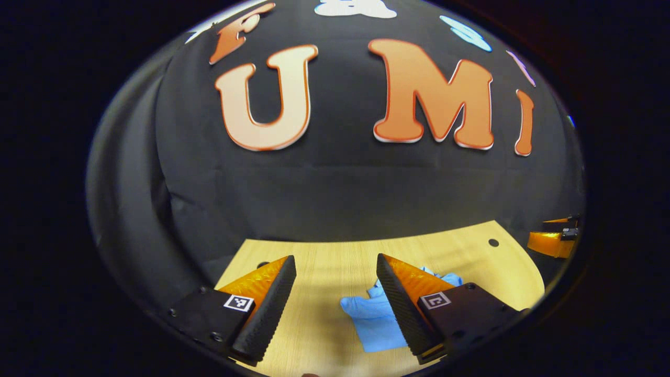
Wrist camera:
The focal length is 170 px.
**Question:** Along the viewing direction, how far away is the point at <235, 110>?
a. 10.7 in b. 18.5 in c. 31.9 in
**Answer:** a. 10.7 in

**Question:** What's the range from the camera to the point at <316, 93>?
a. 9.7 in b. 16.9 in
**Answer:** a. 9.7 in

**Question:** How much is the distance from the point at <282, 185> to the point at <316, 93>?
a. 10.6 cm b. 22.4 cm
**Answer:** b. 22.4 cm

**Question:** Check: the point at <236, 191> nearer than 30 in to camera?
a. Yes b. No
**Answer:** a. Yes

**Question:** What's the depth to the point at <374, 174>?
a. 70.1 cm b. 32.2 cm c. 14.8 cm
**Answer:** b. 32.2 cm

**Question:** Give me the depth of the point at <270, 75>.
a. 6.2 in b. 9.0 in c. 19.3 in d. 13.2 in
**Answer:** b. 9.0 in

